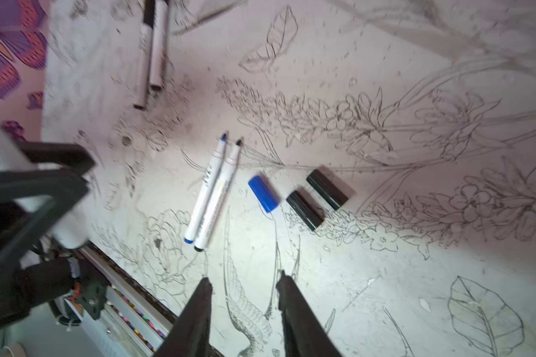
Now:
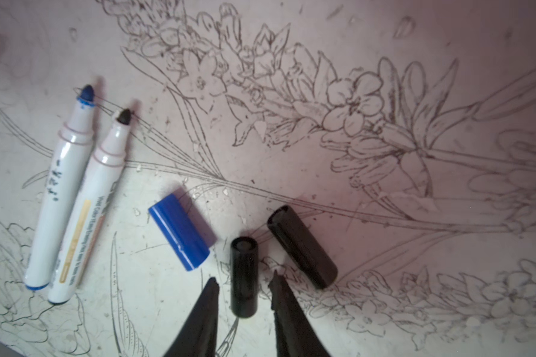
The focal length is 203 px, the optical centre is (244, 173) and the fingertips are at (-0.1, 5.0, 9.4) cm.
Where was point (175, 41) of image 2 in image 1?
[258, 109]
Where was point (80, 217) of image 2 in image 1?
[216, 192]
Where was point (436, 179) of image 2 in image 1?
[392, 140]
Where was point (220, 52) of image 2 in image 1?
[277, 109]
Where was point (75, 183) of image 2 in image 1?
[215, 177]
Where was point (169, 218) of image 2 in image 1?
[256, 187]
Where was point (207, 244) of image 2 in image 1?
[276, 202]
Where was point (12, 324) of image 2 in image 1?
[165, 282]
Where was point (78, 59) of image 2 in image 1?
[219, 126]
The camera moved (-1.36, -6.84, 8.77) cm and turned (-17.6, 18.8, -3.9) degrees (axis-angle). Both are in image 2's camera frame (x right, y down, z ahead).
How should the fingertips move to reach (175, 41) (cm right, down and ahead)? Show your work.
In image 1: (258, 109)
Lens distortion: small
Corrected for the turn = (258, 109) rotated by (17.6, -18.8, 3.9) degrees = (194, 25)
Parallax in x = 194 - 175 = 19 px
Pixels from centre = 194 - 244 = -50 px
Depth = (focal length * move right - pixels from centre * move ahead) / parallax = (203 * (-1.36) - (-50) * 8.77) / 19 = (-276.08 - (-438.5)) / 19 = 162.42 / 19 = 8.5 cm
Right of the camera: about -2.9 cm
Down from the camera: about -5.2 cm
From the fingertips = (right, down, depth) - fingertips = (-2.9, -5.2, 8.5) - (-0.1, 5.0, 9.4) = (-2.8, -10.2, -0.9) cm
Between the fingers? no
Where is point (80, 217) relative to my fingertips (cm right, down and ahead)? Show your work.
In image 1: (216, 192)
Lens distortion: small
Corrected for the turn = (216, 192) rotated by (17.6, -18.8, 3.9) degrees = (141, 122)
Parallax in y = 122 - 217 = -95 px
Pixels from centre = 122 - 173 = -51 px
Depth = (focal length * move down - pixels from centre * move ahead) / parallax = (203 * (-6.84) - (-51) * 8.77) / (-95) = (-1388.52 - (-447.27)) / (-95) = -941.25 / (-95) = 9.9 cm
Right of the camera: about -8.0 cm
Down from the camera: about 2.0 cm
From the fingertips = (right, down, depth) - fingertips = (-8.0, 2.0, 9.9) - (-0.1, 5.0, 9.4) = (-7.9, -3.0, 0.5) cm
Between the fingers? no
